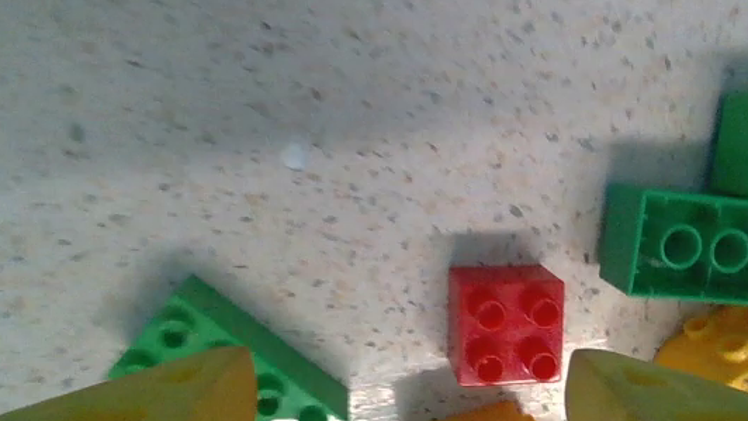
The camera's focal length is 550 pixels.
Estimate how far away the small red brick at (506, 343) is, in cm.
16.2
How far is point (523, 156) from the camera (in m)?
0.175
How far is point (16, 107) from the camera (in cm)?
15.9
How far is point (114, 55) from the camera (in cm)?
16.0
